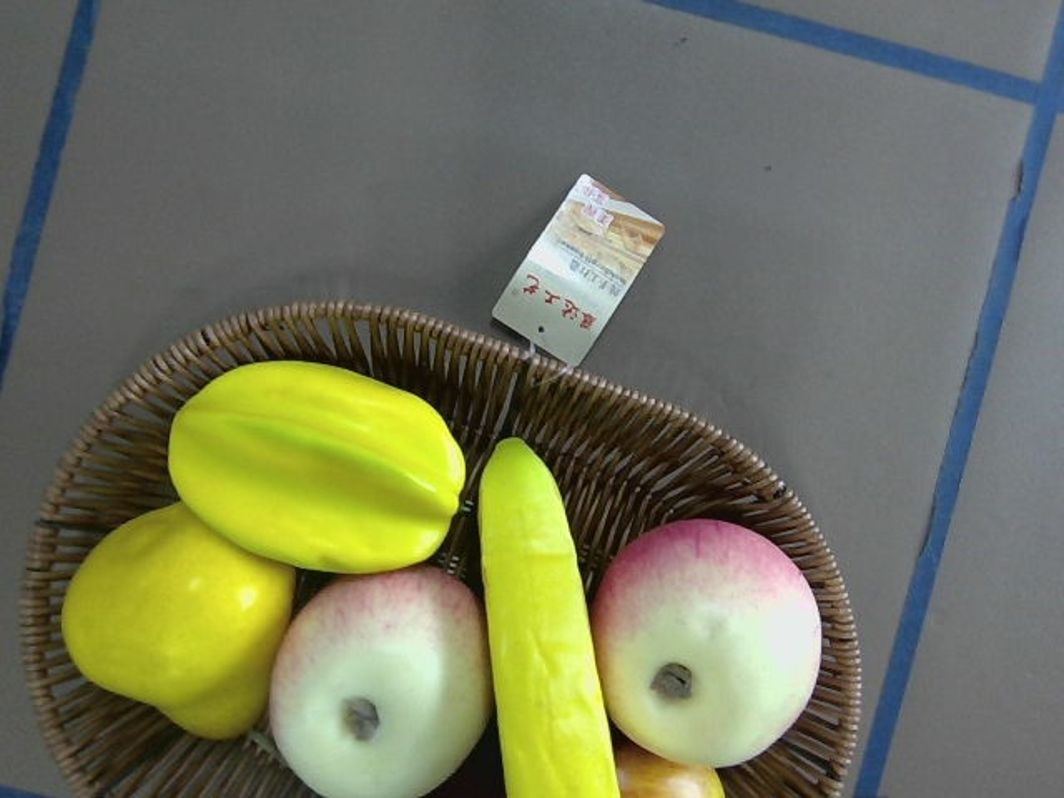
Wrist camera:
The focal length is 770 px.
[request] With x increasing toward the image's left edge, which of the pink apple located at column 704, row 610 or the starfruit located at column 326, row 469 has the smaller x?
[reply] the pink apple
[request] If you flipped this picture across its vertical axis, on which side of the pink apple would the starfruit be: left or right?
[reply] right
